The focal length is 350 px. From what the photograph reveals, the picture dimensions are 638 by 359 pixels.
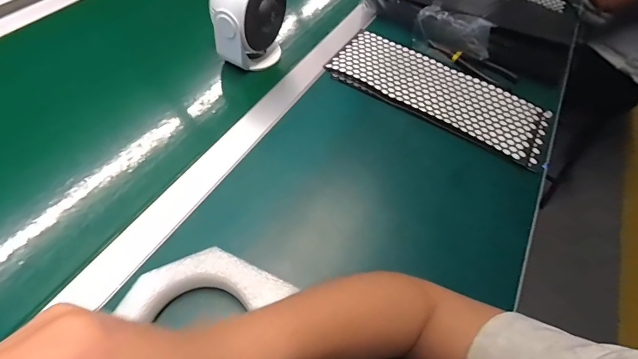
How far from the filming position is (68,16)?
74.9cm

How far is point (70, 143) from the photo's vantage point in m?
0.864

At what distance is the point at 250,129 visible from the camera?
1.921 feet

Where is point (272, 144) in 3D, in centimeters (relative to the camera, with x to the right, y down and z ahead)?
(-8.1, -6.1, 59.8)

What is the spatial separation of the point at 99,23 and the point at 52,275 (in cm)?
69.5

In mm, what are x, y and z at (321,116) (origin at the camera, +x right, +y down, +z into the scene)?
(4, -103, 568)

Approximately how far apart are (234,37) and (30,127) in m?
0.671

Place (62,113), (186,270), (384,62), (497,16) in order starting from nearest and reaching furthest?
(186,270)
(384,62)
(497,16)
(62,113)

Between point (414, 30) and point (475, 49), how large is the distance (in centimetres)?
10.7

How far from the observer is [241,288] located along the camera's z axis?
0.314 m

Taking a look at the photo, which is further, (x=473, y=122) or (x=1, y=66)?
(x=1, y=66)

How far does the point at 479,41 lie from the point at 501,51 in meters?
0.041

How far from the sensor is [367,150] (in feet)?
1.835

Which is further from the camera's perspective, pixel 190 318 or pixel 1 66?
pixel 1 66

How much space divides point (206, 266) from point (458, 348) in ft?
0.714

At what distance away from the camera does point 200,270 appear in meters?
0.319

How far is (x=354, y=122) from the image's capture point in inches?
21.78

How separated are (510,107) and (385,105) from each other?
194mm

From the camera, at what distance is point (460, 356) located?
271 millimetres

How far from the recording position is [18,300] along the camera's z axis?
1.046 ft

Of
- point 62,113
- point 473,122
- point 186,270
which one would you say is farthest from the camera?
point 62,113

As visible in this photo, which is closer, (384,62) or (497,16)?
(384,62)

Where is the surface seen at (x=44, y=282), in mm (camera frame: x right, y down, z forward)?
(-271, 102, 333)
